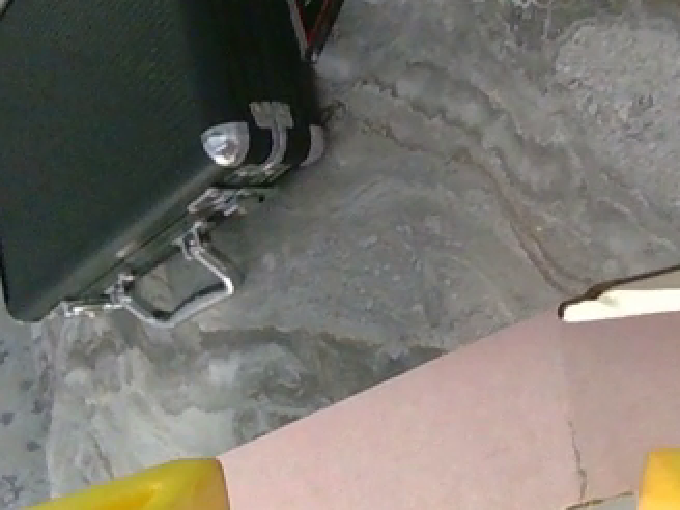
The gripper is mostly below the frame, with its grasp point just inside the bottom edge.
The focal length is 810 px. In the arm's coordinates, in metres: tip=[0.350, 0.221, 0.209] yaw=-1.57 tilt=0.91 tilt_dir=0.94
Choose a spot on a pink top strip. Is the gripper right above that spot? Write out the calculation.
Pink top strip: pixel (527, 438)
Where the gripper would land: (537, 458)
Gap right in the image ≈ -0.003 m
Gap up in the image ≈ 0.002 m
Image right, in the arm's axes = (cos(yaw), sin(yaw)) = (cos(-1.57), sin(-1.57)) = (0.001, -1.000)
Image up, in the arm's axes = (-sin(yaw), cos(yaw)) = (1.000, 0.001)
Move = gap right · image right + gap up · image up = -0.003 · (0.001, -1.000) + 0.002 · (1.000, 0.001) = (0.002, 0.003) m
Goal = tip + move = (0.350, 0.221) + (0.002, 0.003) = (0.352, 0.224) m
Length of the move = √(0.002² + 0.003²) = 0.004 m
Lined up (within 0.02 m)? 0.004 < 0.02, so yes
